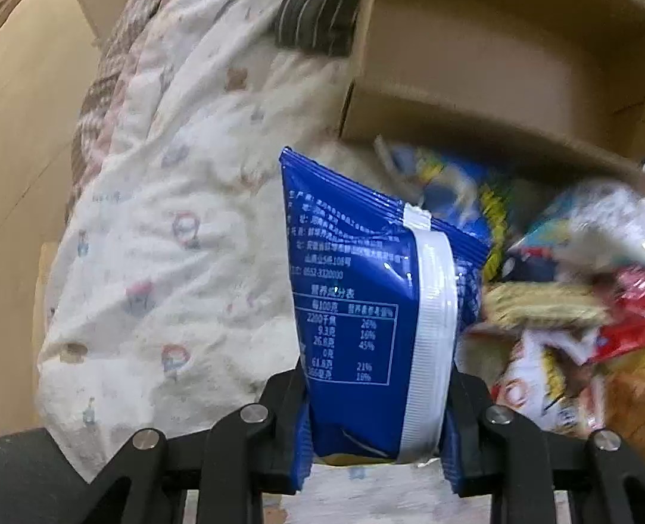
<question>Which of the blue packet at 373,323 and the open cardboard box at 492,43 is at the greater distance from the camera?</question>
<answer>The open cardboard box</answer>
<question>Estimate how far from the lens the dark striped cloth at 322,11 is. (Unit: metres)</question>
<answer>About 0.253 metres</answer>
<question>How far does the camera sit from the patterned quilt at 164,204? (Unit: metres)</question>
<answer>About 0.241 metres</answer>
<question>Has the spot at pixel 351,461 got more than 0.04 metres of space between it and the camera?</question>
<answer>Yes</answer>
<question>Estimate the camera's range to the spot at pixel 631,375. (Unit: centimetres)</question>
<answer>About 17.6 centimetres</answer>
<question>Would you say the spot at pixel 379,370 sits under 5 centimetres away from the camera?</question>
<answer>No</answer>
